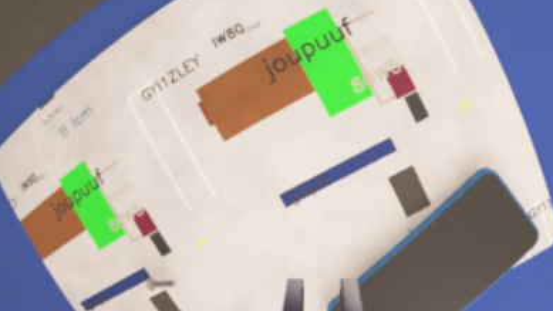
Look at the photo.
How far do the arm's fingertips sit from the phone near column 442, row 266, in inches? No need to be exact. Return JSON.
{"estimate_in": 5}

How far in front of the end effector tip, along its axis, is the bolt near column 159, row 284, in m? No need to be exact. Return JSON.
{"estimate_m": 0.07}

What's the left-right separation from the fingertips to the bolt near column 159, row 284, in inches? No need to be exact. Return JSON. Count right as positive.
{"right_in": -4}

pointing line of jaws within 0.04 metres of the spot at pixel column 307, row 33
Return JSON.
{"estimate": false}

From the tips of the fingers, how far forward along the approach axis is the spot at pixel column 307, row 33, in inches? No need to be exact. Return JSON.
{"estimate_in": 5}

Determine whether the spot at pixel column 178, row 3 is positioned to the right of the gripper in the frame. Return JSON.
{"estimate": false}

